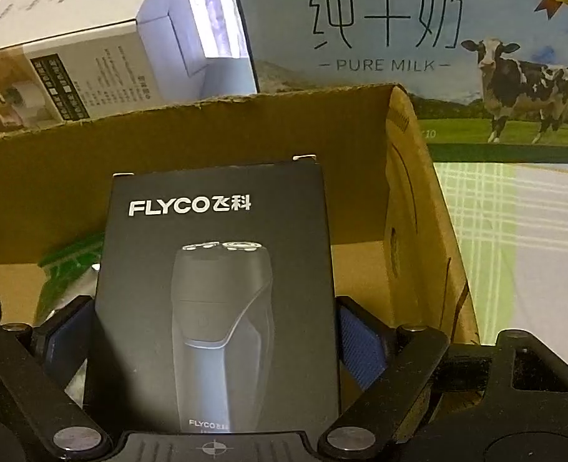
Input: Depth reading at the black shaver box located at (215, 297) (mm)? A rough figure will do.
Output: 126 mm
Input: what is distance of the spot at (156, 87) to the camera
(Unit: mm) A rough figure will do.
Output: 309 mm
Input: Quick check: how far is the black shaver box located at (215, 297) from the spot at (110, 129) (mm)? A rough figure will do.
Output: 131 mm
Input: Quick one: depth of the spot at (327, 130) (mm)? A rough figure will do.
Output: 223 mm
